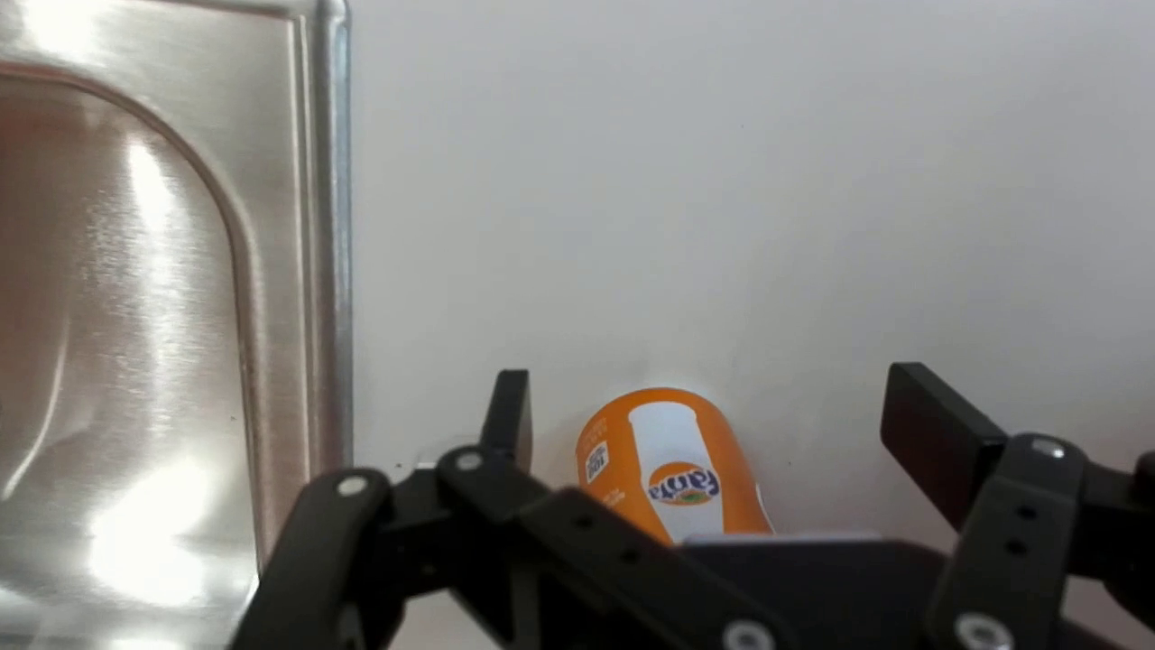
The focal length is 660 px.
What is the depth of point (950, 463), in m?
0.13
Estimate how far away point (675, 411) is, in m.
0.21
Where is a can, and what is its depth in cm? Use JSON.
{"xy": [663, 468], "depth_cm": 18.4}
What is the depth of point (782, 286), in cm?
21.3
